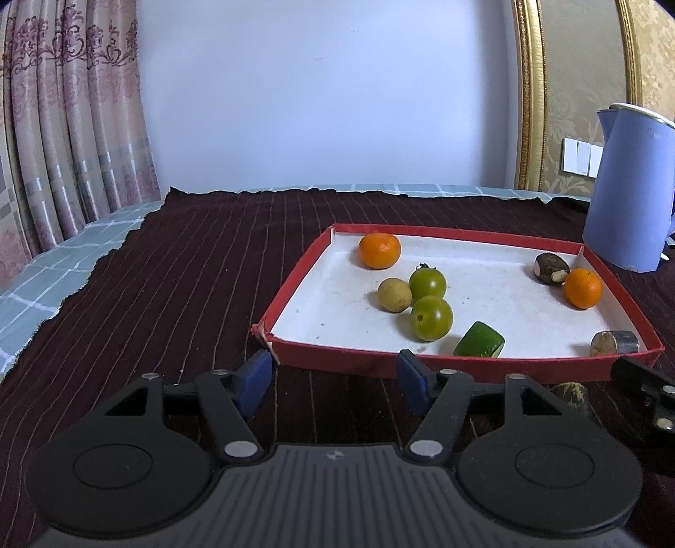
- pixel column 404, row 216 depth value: 46.6 cm
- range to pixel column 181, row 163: 98.3 cm
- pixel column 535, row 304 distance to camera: 25.6 cm
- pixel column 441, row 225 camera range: 43.4 cm
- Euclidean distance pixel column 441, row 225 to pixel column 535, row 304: 20.8 cm
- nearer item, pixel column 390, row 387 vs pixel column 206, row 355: pixel column 390, row 387
